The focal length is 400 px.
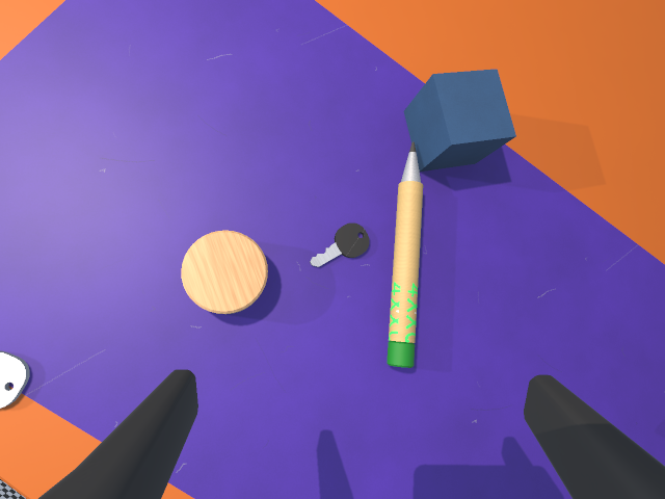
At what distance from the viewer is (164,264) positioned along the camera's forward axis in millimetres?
229

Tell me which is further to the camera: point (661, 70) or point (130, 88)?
point (661, 70)

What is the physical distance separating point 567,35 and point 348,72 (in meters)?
0.191

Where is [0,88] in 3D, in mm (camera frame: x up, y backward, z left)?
(90, -226, 185)

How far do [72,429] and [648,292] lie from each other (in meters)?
0.383

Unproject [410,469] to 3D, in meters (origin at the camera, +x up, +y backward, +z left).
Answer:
(-0.130, -0.240, -0.046)

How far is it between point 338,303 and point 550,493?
0.595 ft

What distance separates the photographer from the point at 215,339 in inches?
8.99

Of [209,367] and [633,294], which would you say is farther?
[633,294]

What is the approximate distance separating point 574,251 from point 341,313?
17.8cm

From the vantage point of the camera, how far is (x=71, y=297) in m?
0.216

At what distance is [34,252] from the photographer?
216 millimetres

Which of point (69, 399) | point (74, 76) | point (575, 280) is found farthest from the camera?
point (575, 280)

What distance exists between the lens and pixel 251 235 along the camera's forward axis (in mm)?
243

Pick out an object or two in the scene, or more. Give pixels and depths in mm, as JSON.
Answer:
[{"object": "cylinder", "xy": [224, 271], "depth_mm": 216}, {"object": "block", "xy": [458, 119], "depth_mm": 236}, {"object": "marker", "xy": [405, 266], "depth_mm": 244}, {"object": "key", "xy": [344, 244], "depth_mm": 251}]

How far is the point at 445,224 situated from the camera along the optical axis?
27.2 cm

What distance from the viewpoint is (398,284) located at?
24.4 cm

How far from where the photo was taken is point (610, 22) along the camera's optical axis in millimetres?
337
